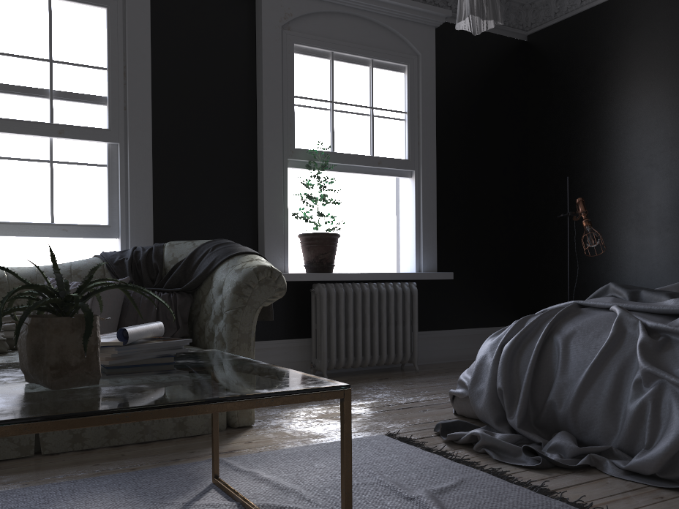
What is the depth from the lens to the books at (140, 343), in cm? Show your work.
Edge pixels: (101, 342), (191, 342)
Actual size across the view ≈ 31.4 cm
Apparent size = 191 − 101 = 90 px
Focal length ≈ 650 px
Distance from the camera = focal length × actual size ÷ apparent size = 650 × 31.4 ÷ 90 = 226.8 cm
